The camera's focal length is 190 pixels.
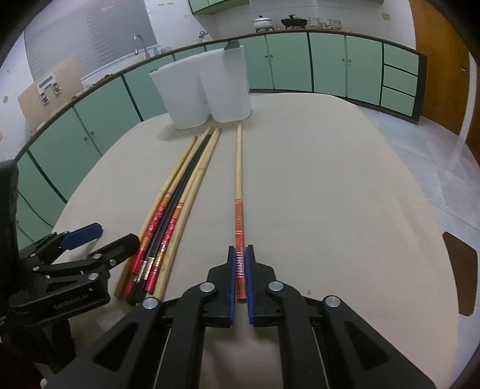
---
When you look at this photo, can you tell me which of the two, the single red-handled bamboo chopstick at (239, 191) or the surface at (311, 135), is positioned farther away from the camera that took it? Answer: the surface at (311, 135)
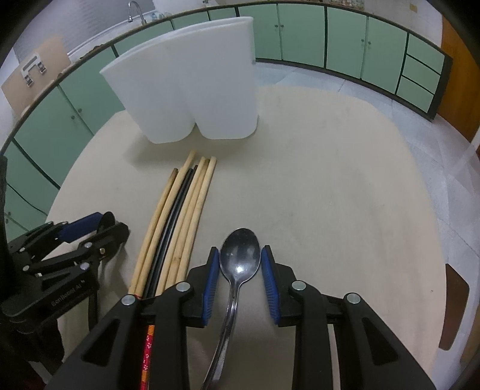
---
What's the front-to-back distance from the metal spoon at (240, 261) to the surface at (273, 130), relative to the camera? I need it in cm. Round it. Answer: roughly 7 cm
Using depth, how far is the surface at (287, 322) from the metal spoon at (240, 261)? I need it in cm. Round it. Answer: roughly 6 cm
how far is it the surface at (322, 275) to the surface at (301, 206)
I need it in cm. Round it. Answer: roughly 6 cm
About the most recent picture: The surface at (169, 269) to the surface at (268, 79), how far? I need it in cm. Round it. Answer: roughly 169 cm
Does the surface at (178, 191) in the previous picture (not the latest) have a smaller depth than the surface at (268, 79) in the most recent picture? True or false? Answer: true
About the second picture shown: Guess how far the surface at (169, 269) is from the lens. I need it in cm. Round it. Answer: roughly 13 cm
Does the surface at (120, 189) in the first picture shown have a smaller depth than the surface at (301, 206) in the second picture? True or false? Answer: false
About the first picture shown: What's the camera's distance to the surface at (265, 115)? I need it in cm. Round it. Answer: roughly 28 cm
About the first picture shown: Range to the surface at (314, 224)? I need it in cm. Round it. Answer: roughly 13 cm
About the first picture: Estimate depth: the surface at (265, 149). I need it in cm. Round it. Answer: roughly 21 cm
